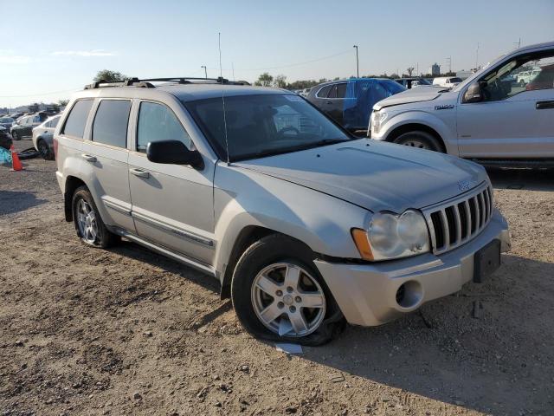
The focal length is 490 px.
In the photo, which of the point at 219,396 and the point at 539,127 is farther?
the point at 539,127

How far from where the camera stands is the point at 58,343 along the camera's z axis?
11.4 ft

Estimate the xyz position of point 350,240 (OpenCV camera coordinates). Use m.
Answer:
(0.41, 0.18, 2.72)

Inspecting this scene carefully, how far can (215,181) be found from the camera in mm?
3414

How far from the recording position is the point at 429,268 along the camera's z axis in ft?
9.11

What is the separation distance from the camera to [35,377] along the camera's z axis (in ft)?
10.0

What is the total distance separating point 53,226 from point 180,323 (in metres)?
3.85

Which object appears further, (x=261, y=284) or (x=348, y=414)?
(x=261, y=284)

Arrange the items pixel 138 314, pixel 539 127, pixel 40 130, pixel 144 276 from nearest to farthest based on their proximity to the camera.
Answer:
pixel 138 314, pixel 144 276, pixel 539 127, pixel 40 130

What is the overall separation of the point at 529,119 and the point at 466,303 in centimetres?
407

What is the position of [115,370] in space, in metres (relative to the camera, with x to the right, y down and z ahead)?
(-1.03, 1.03, 3.10)

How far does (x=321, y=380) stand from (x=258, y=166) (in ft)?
4.71

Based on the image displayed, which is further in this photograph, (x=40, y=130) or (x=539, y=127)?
(x=40, y=130)

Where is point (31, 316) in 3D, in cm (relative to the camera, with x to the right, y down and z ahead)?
(-198, 88, 392)

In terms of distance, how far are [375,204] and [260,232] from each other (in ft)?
2.81

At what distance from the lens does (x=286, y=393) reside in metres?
2.76

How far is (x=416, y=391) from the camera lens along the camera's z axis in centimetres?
272

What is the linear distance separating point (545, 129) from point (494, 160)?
79cm

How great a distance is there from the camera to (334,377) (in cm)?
288

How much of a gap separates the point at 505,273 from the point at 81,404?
336 centimetres

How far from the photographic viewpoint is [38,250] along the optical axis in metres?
5.58

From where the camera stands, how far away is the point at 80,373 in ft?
10.1

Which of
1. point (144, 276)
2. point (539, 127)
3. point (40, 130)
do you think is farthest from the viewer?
point (40, 130)
